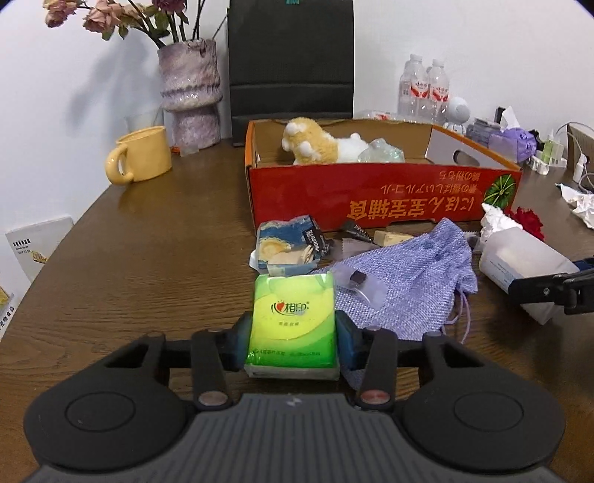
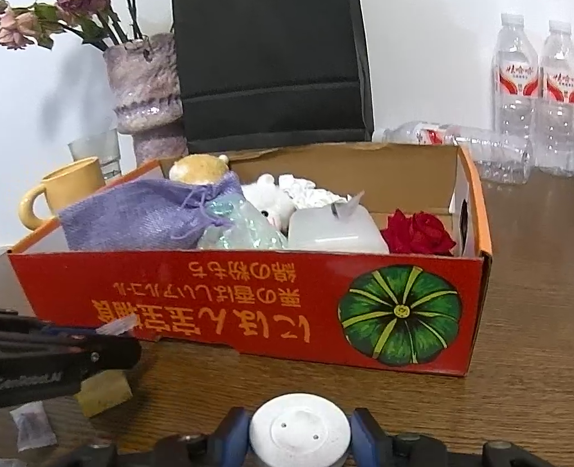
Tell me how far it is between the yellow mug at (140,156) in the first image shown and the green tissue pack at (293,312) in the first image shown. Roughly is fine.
roughly 16 inches
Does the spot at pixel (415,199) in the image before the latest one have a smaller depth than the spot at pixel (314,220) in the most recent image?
yes
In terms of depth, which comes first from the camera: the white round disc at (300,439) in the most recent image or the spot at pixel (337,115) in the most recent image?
the white round disc at (300,439) in the most recent image
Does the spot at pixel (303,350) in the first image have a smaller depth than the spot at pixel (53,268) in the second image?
yes
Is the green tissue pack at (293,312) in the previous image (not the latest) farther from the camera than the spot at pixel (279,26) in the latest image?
no
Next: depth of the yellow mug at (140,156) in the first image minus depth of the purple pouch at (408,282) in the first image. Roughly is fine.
roughly 8 inches
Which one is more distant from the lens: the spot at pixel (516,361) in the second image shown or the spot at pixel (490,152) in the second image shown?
the spot at pixel (490,152) in the second image shown
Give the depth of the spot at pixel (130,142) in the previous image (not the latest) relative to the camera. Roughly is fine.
roughly 14 inches
